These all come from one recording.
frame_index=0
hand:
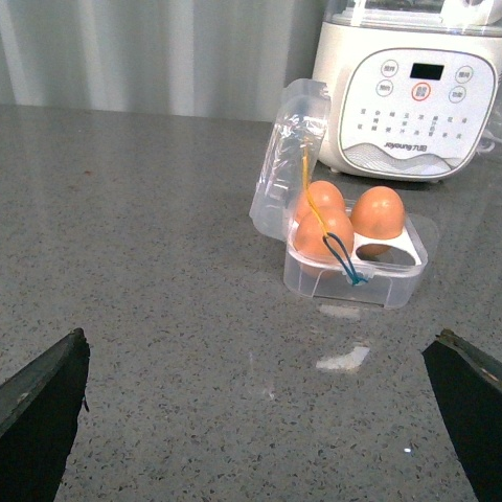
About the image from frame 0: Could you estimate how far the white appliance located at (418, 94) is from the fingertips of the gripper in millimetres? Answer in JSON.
{"estimate_mm": 445}

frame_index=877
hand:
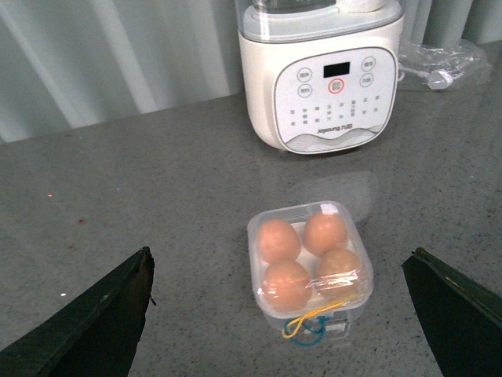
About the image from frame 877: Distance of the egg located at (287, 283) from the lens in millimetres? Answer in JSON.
{"estimate_mm": 255}

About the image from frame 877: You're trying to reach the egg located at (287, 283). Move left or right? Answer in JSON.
{"estimate": "right"}

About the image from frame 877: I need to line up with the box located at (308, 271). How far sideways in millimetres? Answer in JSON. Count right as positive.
{"right_mm": 41}

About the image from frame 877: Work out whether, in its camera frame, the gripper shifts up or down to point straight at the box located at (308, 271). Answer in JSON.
{"estimate": "down"}

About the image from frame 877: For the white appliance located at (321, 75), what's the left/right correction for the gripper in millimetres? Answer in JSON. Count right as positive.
{"right_mm": 76}

